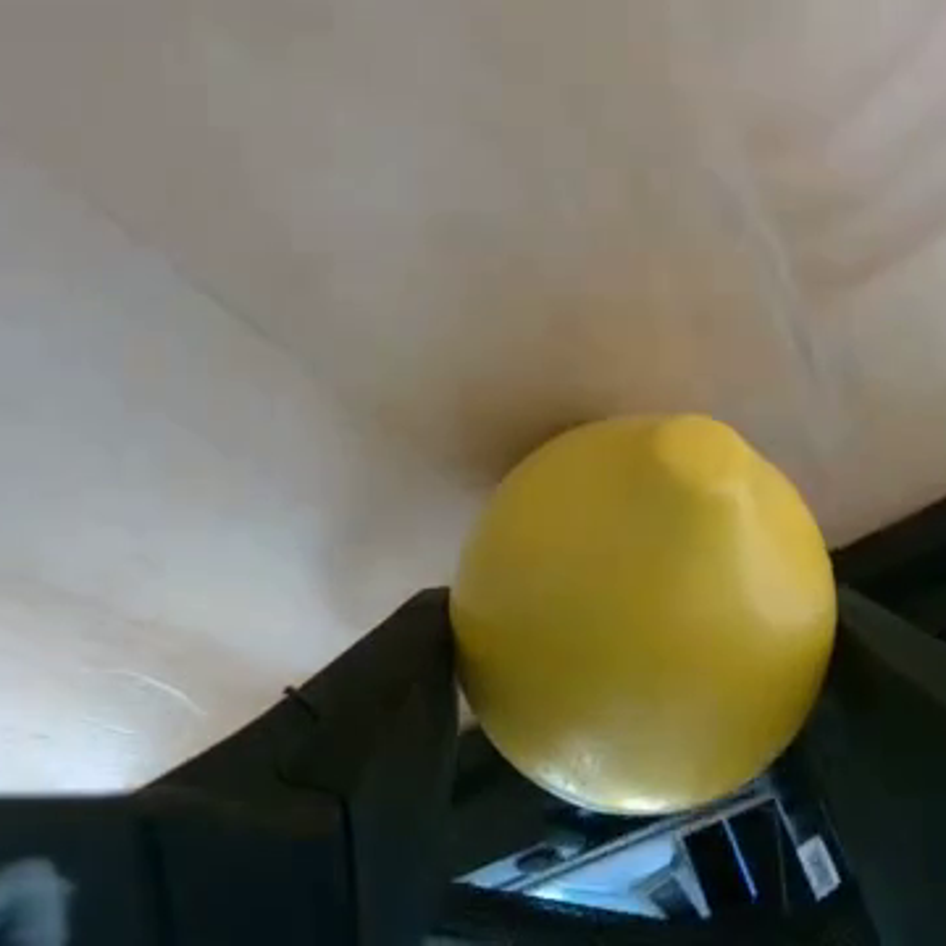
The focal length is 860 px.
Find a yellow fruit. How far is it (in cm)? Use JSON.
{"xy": [645, 589], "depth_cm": 8.3}
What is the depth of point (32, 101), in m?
0.060
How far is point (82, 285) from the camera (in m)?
0.073
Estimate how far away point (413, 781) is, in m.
0.076
